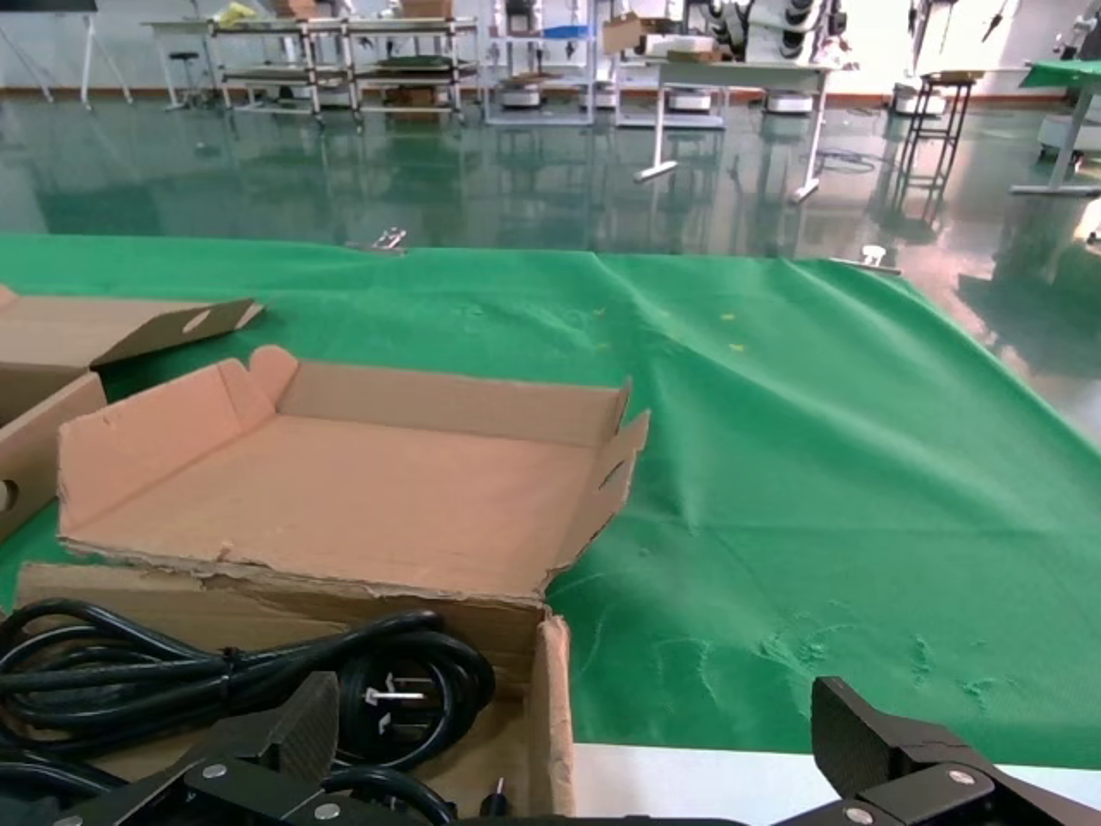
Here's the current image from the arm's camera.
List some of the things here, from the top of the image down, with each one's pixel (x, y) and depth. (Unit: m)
white folding table: [198, 28], 4.755 m
open cardboard box: [621, 33], 3.034 m
metal shelf rack: [496, 78], 4.538 m
white folding table: [812, 80], 2.650 m
black stool: [962, 83], 3.172 m
metal shelf rack: [236, 85], 5.075 m
metal shelf rack: [714, 119], 4.075 m
open cardboard box: [49, 345], 0.526 m
green tablecloth: [833, 475], 0.392 m
open cardboard box: [279, 498], 0.350 m
black power cable: [78, 678], 0.250 m

